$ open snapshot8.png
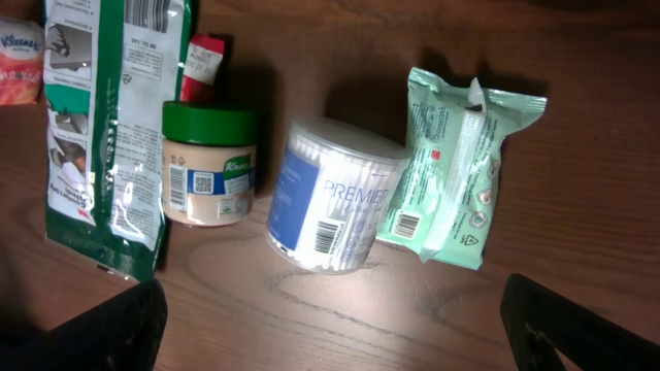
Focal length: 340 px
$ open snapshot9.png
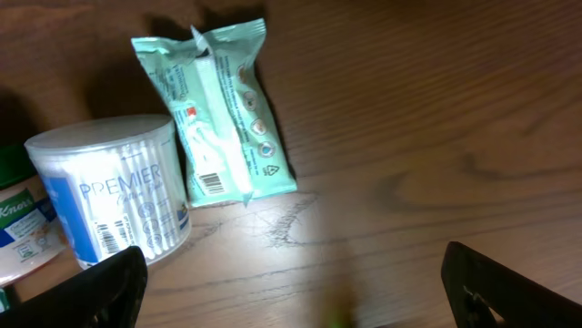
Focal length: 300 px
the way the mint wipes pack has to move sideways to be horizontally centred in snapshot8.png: left.
